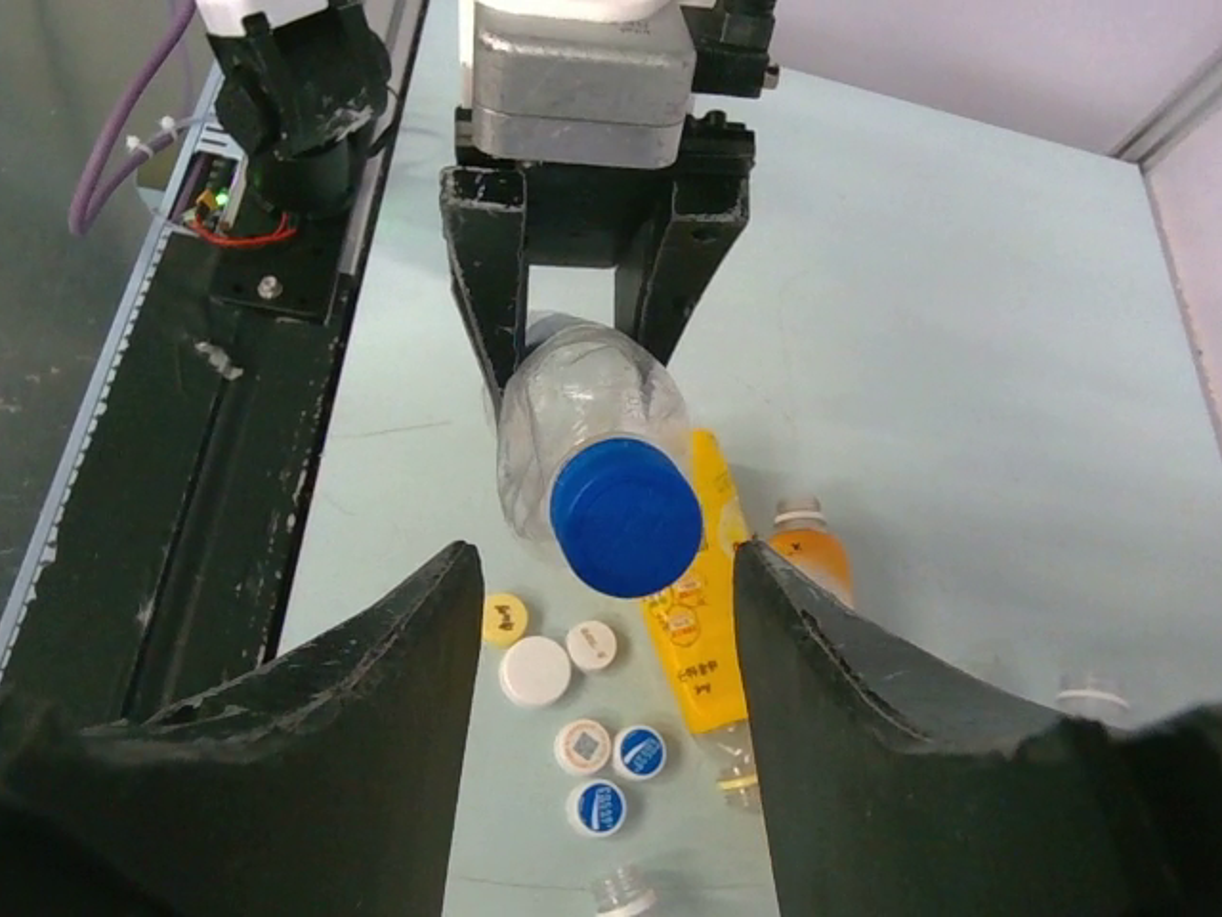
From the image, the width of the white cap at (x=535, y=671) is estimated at 41 millimetres.
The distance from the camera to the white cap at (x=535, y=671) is 464 millimetres.
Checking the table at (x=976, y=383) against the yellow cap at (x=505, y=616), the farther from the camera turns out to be the table.
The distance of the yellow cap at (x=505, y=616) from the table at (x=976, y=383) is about 420 millimetres.
